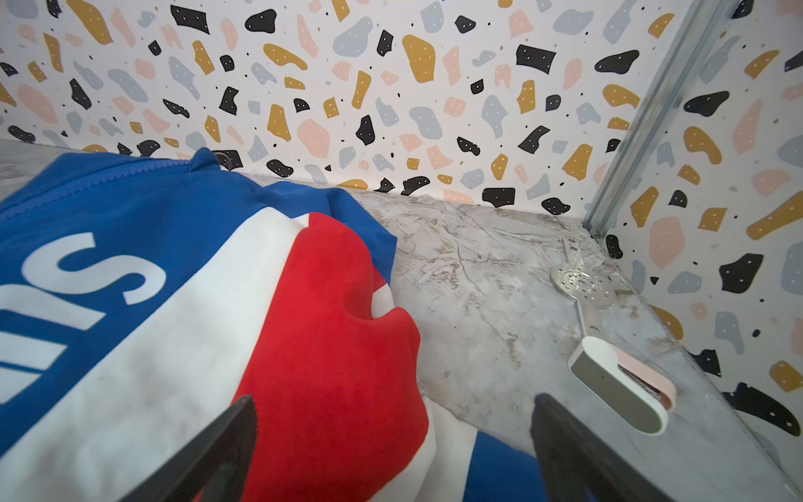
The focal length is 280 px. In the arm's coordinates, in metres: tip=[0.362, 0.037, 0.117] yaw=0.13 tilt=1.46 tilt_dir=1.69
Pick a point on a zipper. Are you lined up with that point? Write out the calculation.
Zipper: pixel (143, 166)
Spot straight below the gripper: (381, 481)
Gap right in the image ≈ -0.161 m
Gap up in the image ≈ 0.126 m
Image right, in the arm's axes = (cos(yaw), sin(yaw)) = (cos(0.13), sin(0.13)) = (0.992, 0.130)
Image up, in the arm's axes = (-sin(yaw), cos(yaw)) = (-0.130, 0.992)
Move = gap right · image right + gap up · image up = -0.161 · (0.992, 0.130) + 0.126 · (-0.130, 0.992) = (-0.176, 0.104) m
Target = tip + move = (0.362, 0.037) + (-0.176, 0.104) = (0.186, 0.141) m
Distance to move = √((-0.176)² + 0.104²) = 0.204 m
Lined up (within 0.02 m)? 0.204 ≥ 0.02, so no
